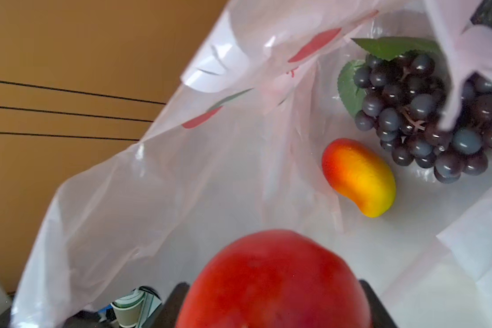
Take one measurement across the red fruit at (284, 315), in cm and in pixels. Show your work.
Real size ≈ 4.3 cm
Edge pixels: (179, 315), (370, 315)
Size in the image = 370 − 179 = 191 px
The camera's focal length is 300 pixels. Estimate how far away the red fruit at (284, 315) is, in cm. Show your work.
Depth = focal length × real size / size in the image = 300 × 4.3 / 191 = 6.8 cm
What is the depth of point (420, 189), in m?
0.265
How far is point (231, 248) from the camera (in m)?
0.074
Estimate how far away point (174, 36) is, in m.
0.509
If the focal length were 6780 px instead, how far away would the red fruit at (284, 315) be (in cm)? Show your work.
Depth = focal length × real size / size in the image = 6780 × 4.3 / 191 = 152.6 cm
